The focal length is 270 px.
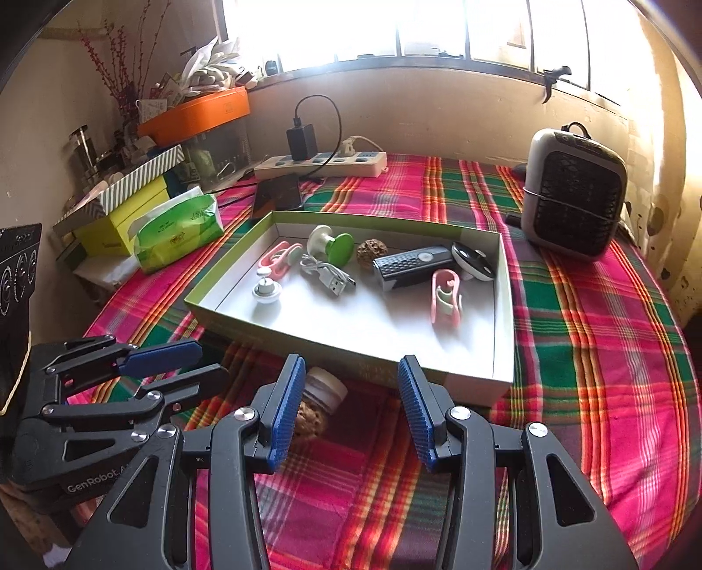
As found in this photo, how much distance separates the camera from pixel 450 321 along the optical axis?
0.195m

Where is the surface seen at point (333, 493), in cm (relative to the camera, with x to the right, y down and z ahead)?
(-0.9, 11.2, 12.1)

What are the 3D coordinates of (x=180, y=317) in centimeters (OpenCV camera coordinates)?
(-17.1, 2.3, 23.6)

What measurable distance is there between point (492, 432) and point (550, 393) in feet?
0.401

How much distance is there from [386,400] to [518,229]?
0.855ft

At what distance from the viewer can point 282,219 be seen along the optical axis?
11.31 inches

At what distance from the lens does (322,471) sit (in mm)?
131

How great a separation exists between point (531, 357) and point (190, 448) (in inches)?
8.15

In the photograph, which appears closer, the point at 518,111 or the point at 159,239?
the point at 159,239

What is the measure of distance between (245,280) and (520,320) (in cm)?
25.4

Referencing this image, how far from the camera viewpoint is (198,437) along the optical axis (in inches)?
2.69

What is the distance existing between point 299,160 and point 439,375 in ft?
1.524

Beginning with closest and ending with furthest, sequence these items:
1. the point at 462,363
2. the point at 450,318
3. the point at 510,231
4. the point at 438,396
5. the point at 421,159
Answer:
1. the point at 438,396
2. the point at 462,363
3. the point at 450,318
4. the point at 510,231
5. the point at 421,159

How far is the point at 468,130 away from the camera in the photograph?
0.442 metres

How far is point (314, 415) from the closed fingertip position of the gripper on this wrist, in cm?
3.6

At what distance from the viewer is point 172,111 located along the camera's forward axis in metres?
0.366

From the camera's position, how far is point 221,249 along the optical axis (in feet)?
1.027

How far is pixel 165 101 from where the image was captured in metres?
0.351

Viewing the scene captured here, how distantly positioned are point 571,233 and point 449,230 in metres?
0.142

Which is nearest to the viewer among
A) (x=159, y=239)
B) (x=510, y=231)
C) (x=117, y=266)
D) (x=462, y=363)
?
(x=462, y=363)

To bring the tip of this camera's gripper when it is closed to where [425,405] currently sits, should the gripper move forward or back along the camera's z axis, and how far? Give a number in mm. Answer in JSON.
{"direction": "back", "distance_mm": 46}

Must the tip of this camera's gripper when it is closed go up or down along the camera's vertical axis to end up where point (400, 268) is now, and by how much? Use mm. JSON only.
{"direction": "up", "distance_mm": 56}

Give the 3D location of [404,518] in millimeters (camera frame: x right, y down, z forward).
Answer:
(29, 120, 105)

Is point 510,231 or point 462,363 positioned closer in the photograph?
point 462,363

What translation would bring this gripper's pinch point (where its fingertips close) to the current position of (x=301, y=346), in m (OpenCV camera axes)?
(-0.031, -0.004, 0.035)

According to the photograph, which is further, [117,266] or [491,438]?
[117,266]

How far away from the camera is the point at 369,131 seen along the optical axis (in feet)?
1.682
